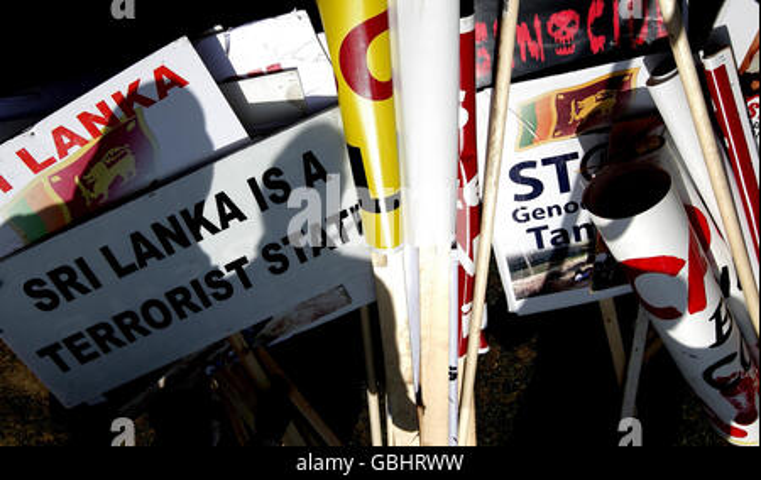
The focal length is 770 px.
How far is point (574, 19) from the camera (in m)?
1.579
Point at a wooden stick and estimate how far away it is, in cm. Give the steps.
Pixel: (435, 345)
Endpoints: (433, 445), (435, 247)
Apparent size = sqrt((435 - 433)**2 + (445 - 247)**2) = 198 px
Actual size ~ 40.7 cm
Distance from the camera = focal length * actual size / apparent size = 770 * 40.7 / 198 = 158.3 cm
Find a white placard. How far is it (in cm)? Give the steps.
Pixel: (555, 180)
Endpoints: (528, 311), (575, 71)
Apparent size = sqrt((575 - 528)**2 + (311 - 71)**2) = 245 px
Actual size ~ 55.3 cm
Distance from the camera = focal length * actual size / apparent size = 770 * 55.3 / 245 = 173.8 cm
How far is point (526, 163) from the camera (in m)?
1.721
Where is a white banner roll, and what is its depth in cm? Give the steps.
Pixel: (682, 130)
Endpoints: (658, 65), (724, 235)
Apparent size = sqrt((724 - 658)**2 + (235 - 65)**2) = 182 px
Actual size ~ 35.3 cm
Distance from the camera = focal length * actual size / apparent size = 770 * 35.3 / 182 = 149.3 cm
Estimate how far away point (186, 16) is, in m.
2.034
